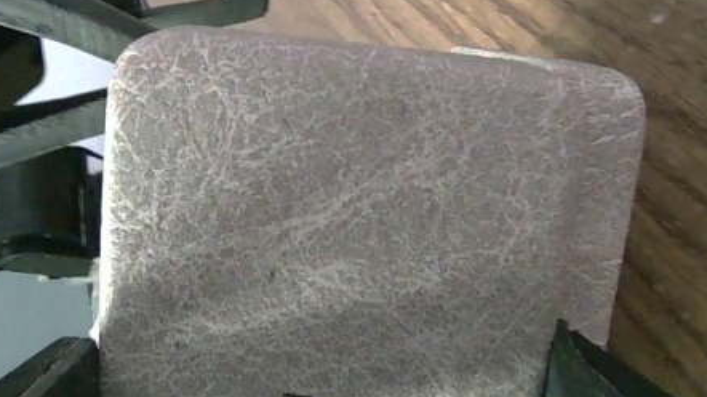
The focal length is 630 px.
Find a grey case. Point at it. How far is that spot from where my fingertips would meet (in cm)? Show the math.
Where the fingertips would meet: at (317, 369), depth ≈ 9.5 cm
Grey case: at (354, 232), depth ≈ 8.3 cm
Forward = object depth − fingertip depth = 8.3 − 9.5 = -1.2 cm
Right of the fingertips ≈ 0.5 cm
Down from the fingertips ≈ -2.3 cm
Straight-line distance = √(forward² + right² + down²) = √((-1.2)² + 0.5² + (-2.3)²) = 2.6 cm
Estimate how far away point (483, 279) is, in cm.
8.4
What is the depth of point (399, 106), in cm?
8.0
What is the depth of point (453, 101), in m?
0.080
